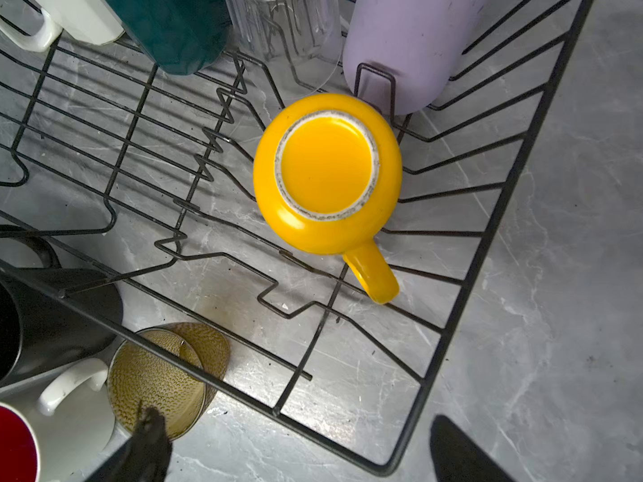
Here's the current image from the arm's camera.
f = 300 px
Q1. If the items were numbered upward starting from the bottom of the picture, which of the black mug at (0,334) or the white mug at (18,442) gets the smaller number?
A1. The white mug

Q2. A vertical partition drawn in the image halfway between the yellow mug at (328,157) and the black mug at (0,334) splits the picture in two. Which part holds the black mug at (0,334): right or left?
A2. Left

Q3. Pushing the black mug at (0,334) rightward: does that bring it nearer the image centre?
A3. Yes

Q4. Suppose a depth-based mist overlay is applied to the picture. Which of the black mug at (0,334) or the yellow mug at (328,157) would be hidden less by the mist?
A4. The yellow mug

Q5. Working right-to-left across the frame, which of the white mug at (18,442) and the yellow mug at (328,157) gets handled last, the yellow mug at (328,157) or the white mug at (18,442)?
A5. The white mug

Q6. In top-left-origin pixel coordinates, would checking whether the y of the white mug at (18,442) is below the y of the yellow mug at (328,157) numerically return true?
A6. No

